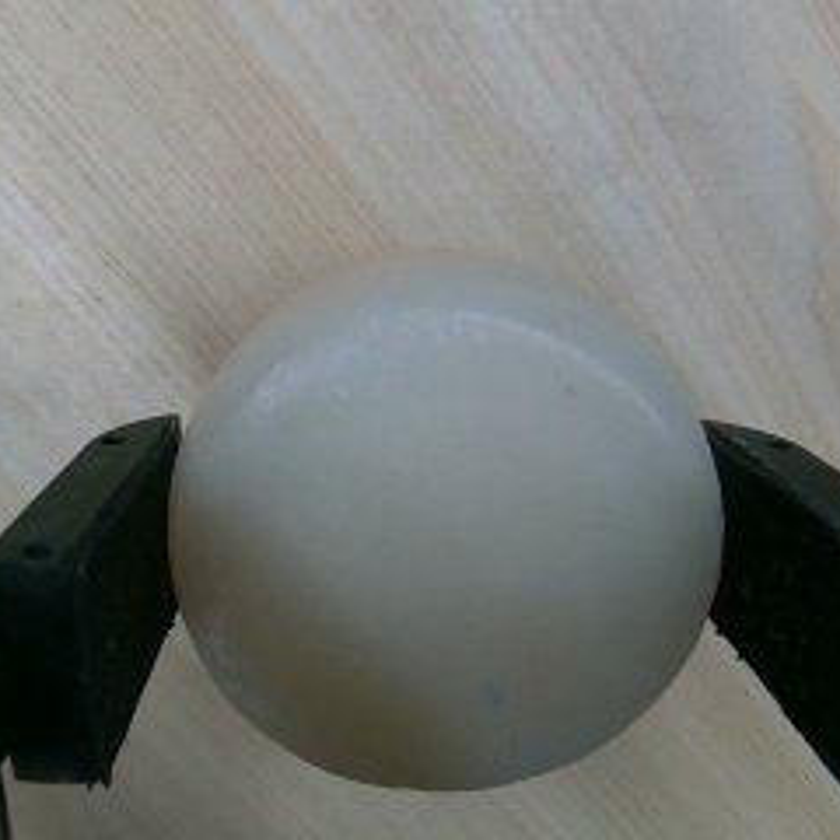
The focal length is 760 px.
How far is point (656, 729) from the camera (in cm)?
16.2
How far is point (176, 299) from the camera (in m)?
0.132
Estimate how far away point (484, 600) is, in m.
0.076
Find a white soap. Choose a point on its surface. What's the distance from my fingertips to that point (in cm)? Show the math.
Where the fingertips would meet: at (426, 463), depth ≈ 11.2 cm
White soap: at (446, 505), depth ≈ 7.4 cm
Ahead = object depth - fingertip depth = 7.4 - 11.2 = -3.8 cm
Right of the fingertips ≈ -0.1 cm
Down from the fingertips ≈ 0.2 cm
Straight-line distance = √(ahead² + right² + down²) = √((-3.8)² + (-0.1)² + 0.2²) = 3.8 cm
